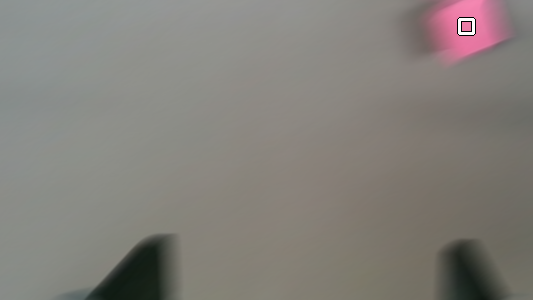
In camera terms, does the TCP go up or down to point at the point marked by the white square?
up
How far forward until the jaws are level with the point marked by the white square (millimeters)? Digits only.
361
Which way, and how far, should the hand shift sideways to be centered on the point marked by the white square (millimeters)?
right by 151
